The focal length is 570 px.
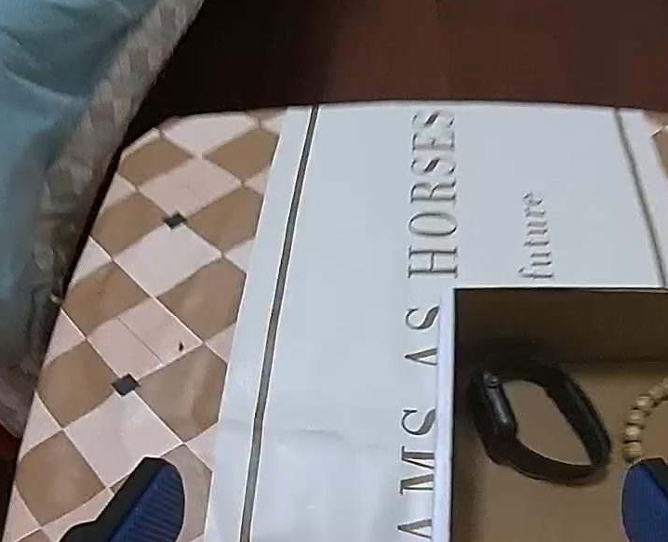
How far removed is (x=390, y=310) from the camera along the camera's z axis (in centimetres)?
31.4

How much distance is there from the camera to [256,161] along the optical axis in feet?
1.304

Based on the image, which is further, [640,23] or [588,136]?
[640,23]

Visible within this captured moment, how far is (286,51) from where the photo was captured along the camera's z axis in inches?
49.45

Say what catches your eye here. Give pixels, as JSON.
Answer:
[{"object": "black watch band", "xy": [536, 422]}]

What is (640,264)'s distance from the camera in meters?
0.305

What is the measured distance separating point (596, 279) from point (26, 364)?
412 mm

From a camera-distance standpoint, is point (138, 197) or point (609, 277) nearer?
point (609, 277)

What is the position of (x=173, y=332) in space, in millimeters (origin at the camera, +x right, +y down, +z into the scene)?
(-95, 35, 327)

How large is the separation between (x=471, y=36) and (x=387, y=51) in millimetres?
200

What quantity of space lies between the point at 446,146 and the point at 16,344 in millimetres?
345

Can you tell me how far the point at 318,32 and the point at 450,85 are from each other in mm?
380

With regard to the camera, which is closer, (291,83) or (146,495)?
(146,495)

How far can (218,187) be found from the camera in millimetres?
389

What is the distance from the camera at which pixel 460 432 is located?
0.871 ft

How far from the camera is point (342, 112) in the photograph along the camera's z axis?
41.4cm

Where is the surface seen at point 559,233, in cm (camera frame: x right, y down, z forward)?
(13.6, -2.4, 32.6)

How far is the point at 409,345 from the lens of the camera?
0.987 ft
